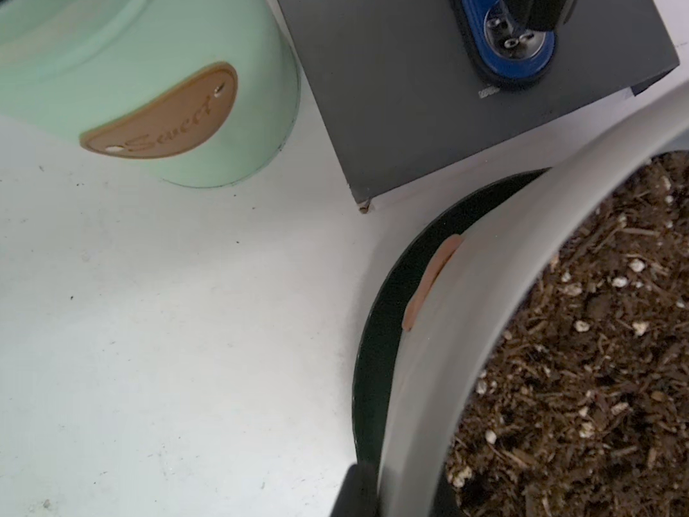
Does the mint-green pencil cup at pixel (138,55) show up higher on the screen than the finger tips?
Yep

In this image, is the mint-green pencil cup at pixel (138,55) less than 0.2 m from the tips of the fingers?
Yep

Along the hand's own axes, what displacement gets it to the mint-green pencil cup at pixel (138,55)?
Left: 0.071 m, up: 0.077 m and forward: 0.065 m

